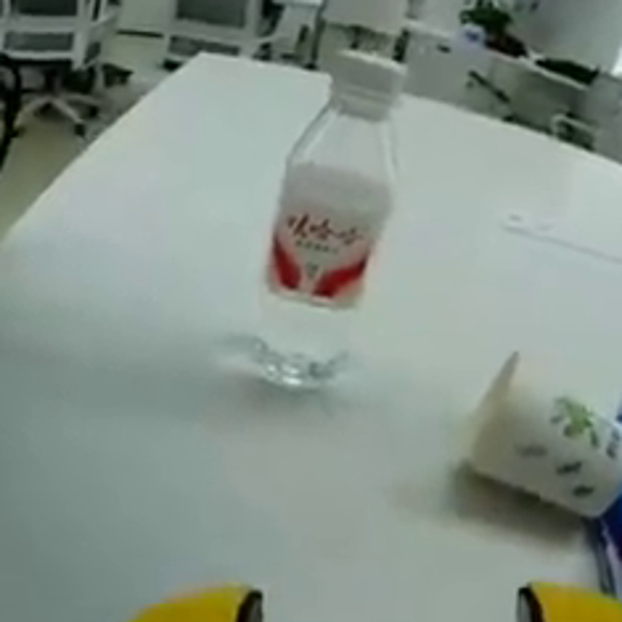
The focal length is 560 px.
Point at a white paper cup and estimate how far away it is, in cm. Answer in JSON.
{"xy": [543, 443], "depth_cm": 25.8}
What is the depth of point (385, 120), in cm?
23.7
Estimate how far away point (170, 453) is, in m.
0.25
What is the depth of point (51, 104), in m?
2.53
